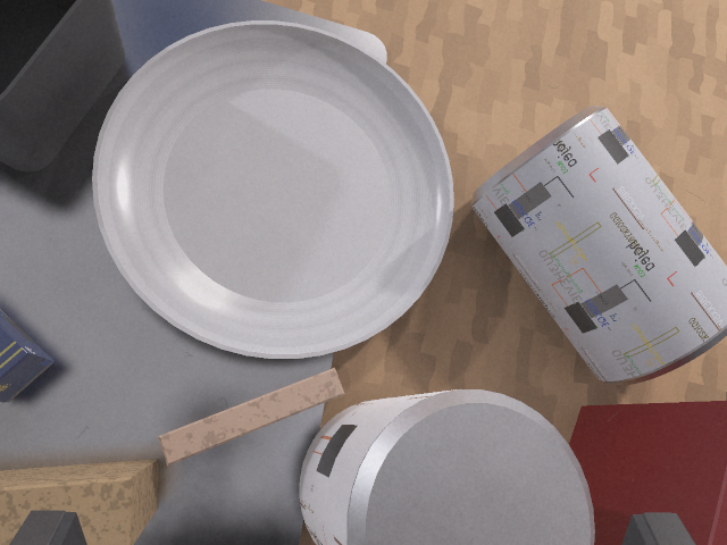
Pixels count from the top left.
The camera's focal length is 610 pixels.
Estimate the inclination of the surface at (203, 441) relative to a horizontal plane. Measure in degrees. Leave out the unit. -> 1
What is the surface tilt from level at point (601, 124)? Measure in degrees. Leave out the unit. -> 16
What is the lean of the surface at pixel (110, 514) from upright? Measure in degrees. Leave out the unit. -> 90
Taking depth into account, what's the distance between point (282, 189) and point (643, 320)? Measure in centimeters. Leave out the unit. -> 16.9
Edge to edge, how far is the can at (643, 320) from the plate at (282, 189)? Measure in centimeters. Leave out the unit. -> 0.8
